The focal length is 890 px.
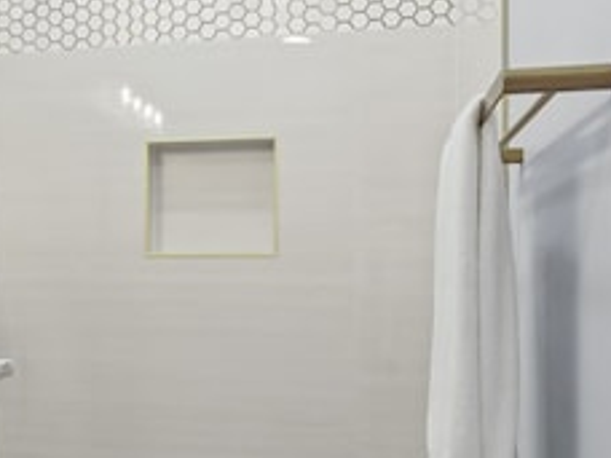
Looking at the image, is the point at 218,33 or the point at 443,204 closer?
the point at 443,204

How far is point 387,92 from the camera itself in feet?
9.06

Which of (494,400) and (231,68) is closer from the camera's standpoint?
(494,400)

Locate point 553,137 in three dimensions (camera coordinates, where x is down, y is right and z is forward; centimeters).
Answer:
(-12, 35, 139)

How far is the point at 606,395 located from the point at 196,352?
1.83 metres

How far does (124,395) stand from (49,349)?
0.97 ft

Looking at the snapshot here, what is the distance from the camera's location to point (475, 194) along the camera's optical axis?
4.19ft

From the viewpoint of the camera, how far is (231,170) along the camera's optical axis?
9.36 ft

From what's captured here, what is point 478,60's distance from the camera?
2.22 metres

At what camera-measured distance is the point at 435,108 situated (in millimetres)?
2737

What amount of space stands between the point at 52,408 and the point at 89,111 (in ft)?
3.17

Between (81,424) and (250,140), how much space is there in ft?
3.43

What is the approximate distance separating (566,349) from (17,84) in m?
2.17

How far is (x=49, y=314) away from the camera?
2.82 m

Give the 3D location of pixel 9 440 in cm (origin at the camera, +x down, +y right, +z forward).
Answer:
(69, -97, 277)

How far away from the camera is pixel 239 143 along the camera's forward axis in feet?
9.29

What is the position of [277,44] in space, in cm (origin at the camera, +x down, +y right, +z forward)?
(-55, -10, 281)

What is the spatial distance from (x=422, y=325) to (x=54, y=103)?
1.35 meters

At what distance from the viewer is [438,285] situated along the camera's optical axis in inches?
54.6

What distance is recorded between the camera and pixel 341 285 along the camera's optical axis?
273 centimetres

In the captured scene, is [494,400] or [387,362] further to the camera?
[387,362]
